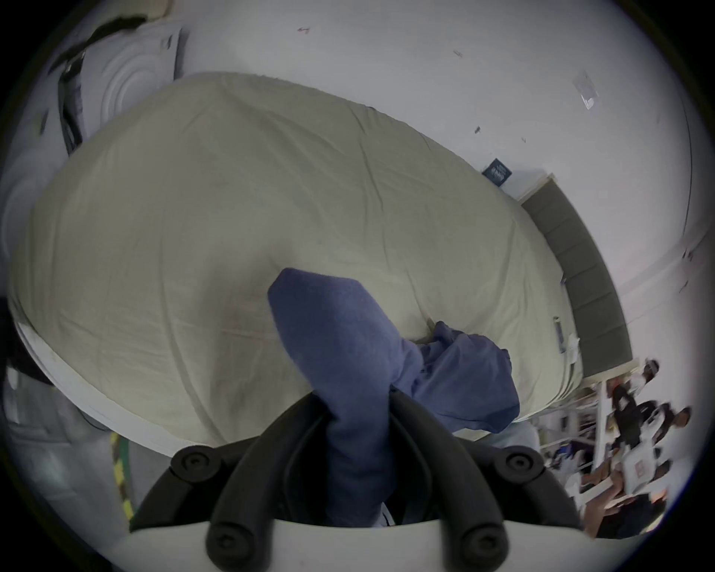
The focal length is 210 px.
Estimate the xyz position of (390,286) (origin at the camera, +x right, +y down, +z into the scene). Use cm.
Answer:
(5.0, 0.0, 32.3)

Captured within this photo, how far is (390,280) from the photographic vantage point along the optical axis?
0.328 meters

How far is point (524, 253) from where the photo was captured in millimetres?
636

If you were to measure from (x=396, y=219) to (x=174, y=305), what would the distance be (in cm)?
39.4

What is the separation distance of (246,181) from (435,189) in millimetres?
497

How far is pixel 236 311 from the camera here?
224 mm

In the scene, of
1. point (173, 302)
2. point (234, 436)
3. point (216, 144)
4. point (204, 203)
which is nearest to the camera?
point (234, 436)

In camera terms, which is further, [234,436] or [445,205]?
[445,205]

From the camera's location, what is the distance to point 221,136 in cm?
33.2

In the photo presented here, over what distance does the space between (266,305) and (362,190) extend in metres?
0.299

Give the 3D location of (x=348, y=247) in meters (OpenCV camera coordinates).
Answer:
(-0.014, -0.061, 0.325)

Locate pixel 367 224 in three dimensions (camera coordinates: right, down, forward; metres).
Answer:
(0.017, -0.110, 0.363)

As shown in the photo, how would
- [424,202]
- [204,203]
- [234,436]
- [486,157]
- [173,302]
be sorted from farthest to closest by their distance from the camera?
[486,157], [424,202], [204,203], [173,302], [234,436]

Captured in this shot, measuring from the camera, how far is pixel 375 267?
0.328 m

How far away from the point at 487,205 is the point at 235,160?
2.740 ft

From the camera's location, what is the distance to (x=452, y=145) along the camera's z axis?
0.912m

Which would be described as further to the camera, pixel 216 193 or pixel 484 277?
pixel 484 277

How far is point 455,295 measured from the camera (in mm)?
372

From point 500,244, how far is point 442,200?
245mm

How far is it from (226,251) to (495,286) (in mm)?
555

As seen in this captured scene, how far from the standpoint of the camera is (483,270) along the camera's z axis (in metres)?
0.454

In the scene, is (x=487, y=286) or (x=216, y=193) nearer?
(x=216, y=193)

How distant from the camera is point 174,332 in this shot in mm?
182
